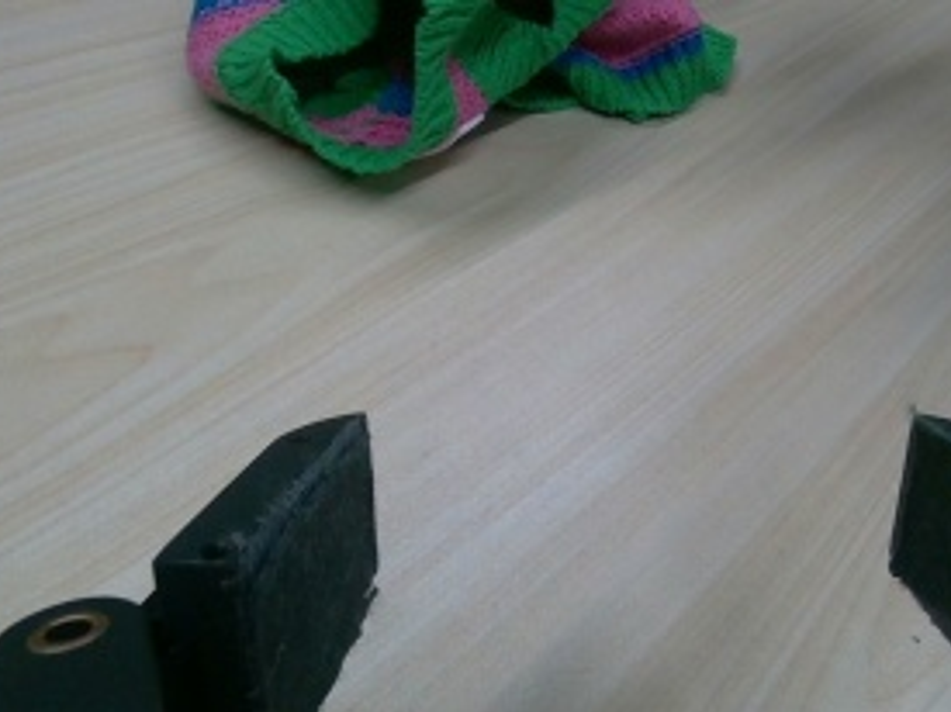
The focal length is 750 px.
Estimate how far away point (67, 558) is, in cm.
14.5
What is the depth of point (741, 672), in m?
0.149
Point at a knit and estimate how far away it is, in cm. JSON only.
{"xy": [444, 53], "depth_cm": 20.0}
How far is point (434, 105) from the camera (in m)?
0.197
